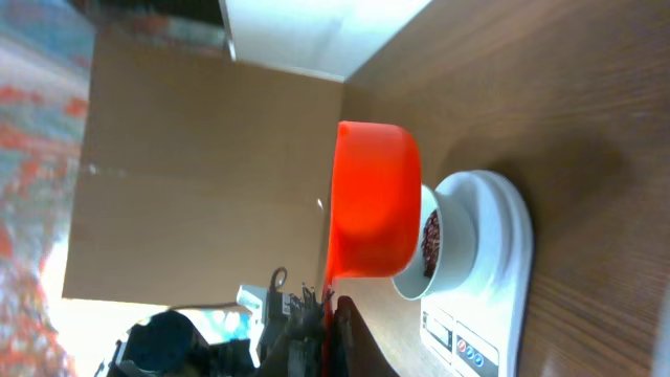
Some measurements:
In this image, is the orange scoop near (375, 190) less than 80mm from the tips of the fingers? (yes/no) yes
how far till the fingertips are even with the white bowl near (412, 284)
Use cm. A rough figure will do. 23cm
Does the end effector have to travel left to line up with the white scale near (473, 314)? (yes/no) no
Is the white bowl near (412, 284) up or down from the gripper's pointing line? down
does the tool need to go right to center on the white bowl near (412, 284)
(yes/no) yes
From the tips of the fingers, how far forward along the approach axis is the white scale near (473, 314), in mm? 185mm
